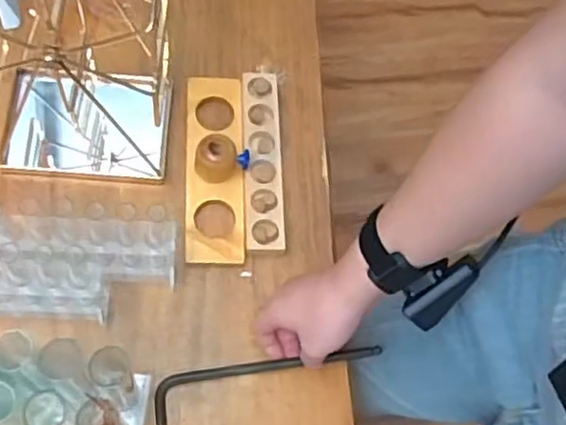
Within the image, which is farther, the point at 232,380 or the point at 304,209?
the point at 304,209

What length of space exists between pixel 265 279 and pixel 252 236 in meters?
0.049

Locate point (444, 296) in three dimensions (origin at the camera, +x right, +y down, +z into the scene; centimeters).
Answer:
(13.5, 7.0, 57.4)

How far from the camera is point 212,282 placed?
0.727 m

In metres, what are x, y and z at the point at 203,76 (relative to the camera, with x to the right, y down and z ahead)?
(-0.096, -0.163, 0.810)

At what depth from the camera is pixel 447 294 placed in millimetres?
571

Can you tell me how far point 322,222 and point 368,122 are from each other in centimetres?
94.9

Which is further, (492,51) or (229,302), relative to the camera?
(492,51)

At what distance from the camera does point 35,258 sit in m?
0.626

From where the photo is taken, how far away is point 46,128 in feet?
2.911

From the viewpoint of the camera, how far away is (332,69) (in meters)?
1.740

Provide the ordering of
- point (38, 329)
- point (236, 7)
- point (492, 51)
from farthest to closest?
1. point (492, 51)
2. point (236, 7)
3. point (38, 329)

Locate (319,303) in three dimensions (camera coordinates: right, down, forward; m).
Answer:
(0.031, 0.077, 0.579)

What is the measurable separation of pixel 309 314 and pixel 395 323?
20.3 centimetres

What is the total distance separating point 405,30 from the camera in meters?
1.872

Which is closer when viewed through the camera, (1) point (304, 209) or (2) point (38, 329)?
(2) point (38, 329)

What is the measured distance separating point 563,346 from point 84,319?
1.481 ft

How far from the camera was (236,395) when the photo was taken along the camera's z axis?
0.682 metres

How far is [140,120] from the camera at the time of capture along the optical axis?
2.993 ft

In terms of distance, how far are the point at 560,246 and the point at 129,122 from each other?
0.576 meters

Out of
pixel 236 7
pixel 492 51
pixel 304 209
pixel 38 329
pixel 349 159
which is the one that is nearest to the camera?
pixel 38 329

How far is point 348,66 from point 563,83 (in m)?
1.382

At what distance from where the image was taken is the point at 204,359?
0.705 metres
